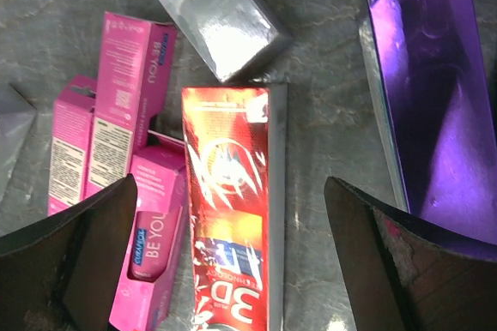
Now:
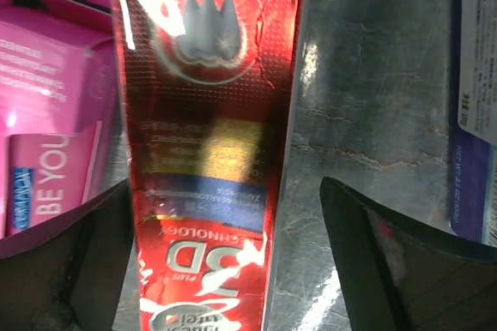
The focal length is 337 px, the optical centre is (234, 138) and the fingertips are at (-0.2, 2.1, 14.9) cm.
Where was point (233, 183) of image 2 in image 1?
[244, 247]
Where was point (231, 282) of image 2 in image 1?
[247, 312]
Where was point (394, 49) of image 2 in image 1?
[351, 170]
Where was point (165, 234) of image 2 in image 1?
[210, 275]
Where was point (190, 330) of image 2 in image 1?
out of view
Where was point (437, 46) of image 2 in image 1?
[379, 169]
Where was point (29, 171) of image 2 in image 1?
[144, 231]
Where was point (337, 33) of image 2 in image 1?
[314, 160]
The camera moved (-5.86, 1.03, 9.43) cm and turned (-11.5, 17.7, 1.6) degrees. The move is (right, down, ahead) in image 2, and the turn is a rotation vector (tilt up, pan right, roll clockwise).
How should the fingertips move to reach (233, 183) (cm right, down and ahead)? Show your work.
Same point in image 1: (244, 247)
Lens distortion: small
Without the rotation = (244, 247) rotated by (11.5, -17.7, -1.6) degrees = (141, 179)
Shift in x = 141 - 233 = -92 px
Pixels from centre = 141 - 234 = -93 px
Depth = (focal length * move right - pixels from centre * move ahead) / shift = (337 * (-5.86) - (-93) * 9.43) / (-92) = (-1974.82 - (-876.99)) / (-92) = -1097.83 / (-92) = 11.9 cm
Right of the camera = (x - centre x) * depth / focal length = (233 - 234) * 11.9 / 337 = 0.0 cm
Down from the camera = (y - centre y) * depth / focal length = (183 - 138) * 11.9 / 337 = 1.6 cm
Offset = (right, down, depth) - fingertips = (0.0, 1.6, 11.9) - (-0.2, 2.1, 14.9) = (0.2, -0.5, -3.0) cm
Between the fingers? no
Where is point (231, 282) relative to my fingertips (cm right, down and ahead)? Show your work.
Same point in image 1: (247, 312)
Lens distortion: small
Without the rotation = (247, 312) rotated by (11.5, -17.7, -1.6) degrees = (147, 238)
Shift in x = 147 - 231 = -84 px
Pixels from centre = 147 - 234 = -87 px
Depth = (focal length * move right - pixels from centre * move ahead) / shift = (337 * (-5.86) - (-87) * 9.43) / (-84) = (-1974.82 - (-820.41)) / (-84) = -1154.41 / (-84) = 13.7 cm
Right of the camera = (x - centre x) * depth / focal length = (231 - 234) * 13.7 / 337 = -0.1 cm
Down from the camera = (y - centre y) * depth / focal length = (282 - 138) * 13.7 / 337 = 5.9 cm
Offset = (right, down, depth) - fingertips = (-0.1, 5.9, 13.7) - (-0.2, 2.1, 14.9) = (0.1, 3.8, -1.2) cm
Between the fingers? maybe
